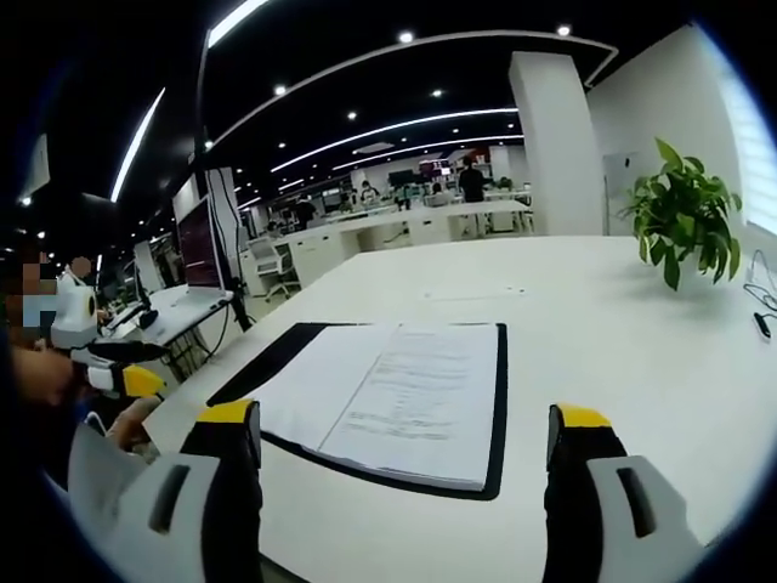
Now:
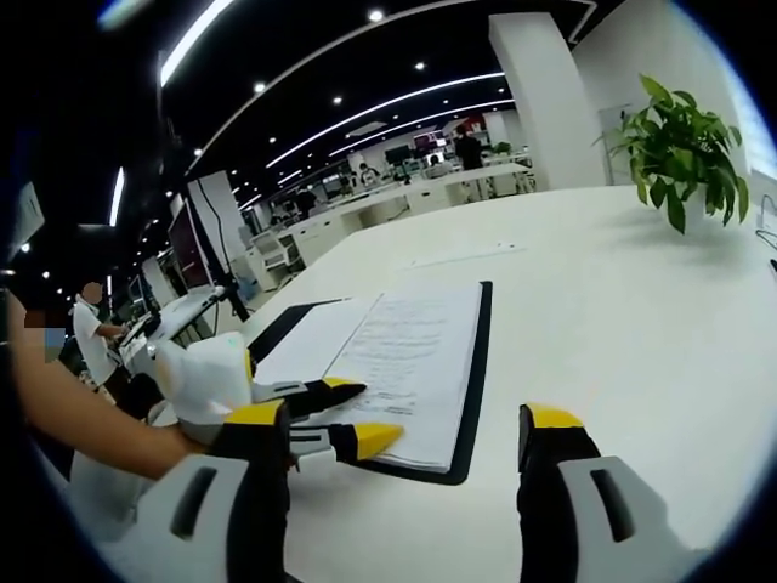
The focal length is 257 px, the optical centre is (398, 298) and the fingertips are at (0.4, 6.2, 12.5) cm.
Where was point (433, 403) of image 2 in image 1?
[465, 431]
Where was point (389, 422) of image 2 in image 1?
[424, 447]
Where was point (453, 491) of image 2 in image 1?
[487, 506]
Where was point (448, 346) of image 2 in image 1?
[473, 381]
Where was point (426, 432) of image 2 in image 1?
[460, 456]
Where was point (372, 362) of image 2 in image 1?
[400, 390]
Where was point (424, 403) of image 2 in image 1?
[456, 431]
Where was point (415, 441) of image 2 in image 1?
[450, 463]
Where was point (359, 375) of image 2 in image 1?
[389, 402]
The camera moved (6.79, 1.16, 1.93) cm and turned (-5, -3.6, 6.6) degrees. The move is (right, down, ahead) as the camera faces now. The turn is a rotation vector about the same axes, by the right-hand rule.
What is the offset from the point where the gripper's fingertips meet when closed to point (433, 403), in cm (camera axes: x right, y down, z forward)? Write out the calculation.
In image 1: (465, 431)
Lens distortion: too large to triangulate
Estimated depth ≈ 22.5 cm
Right of the camera ≈ 3.3 cm
Down from the camera ≈ 9.8 cm
Offset = (right, down, depth) - fingertips = (3.3, 9.8, 22.5) - (0.4, 6.2, 12.5) = (2.9, 3.6, 10.0) cm
Between the fingers? no
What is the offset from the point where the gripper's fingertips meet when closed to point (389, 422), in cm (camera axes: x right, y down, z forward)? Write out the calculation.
In image 1: (424, 447)
Lens distortion: too large to triangulate
Estimated depth ≈ 22.1 cm
Right of the camera ≈ -0.9 cm
Down from the camera ≈ 11.6 cm
Offset = (right, down, depth) - fingertips = (-0.9, 11.6, 22.1) - (0.4, 6.2, 12.5) = (-1.3, 5.4, 9.6) cm
Between the fingers? no
